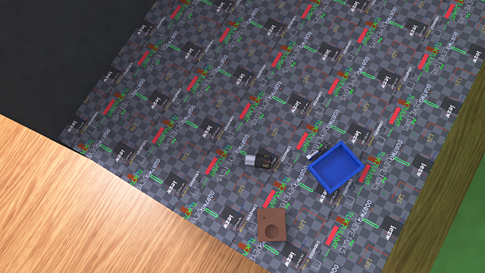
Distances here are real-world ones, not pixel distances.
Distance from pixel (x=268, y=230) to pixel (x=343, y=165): 24 cm
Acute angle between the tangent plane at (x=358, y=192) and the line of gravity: 90 deg
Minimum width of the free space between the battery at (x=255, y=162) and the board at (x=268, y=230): 9 cm
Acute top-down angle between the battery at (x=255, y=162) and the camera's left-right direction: 10 deg
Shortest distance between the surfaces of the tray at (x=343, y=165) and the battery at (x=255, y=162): 9 cm
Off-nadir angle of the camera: 19 deg
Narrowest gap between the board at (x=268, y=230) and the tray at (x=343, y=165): 10 cm
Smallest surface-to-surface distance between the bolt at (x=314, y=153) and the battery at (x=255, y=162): 8 cm
